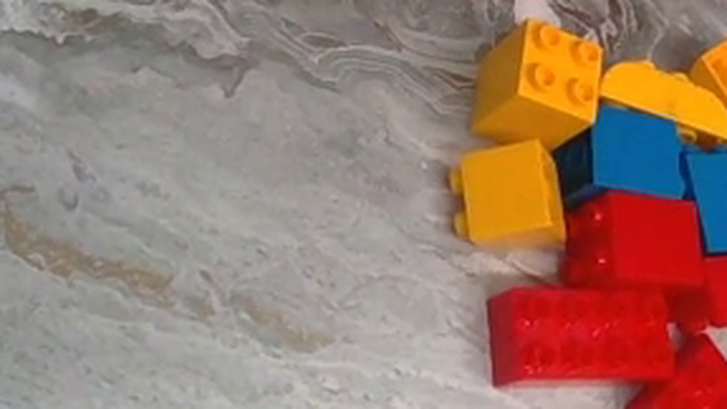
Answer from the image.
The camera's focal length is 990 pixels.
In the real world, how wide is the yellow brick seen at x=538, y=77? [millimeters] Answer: about 46 mm
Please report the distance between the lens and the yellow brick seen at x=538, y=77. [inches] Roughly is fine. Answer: about 13 in
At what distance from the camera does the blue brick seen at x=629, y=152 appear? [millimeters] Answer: about 361 mm
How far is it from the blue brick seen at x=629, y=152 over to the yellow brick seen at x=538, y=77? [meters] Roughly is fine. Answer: about 0.05 m
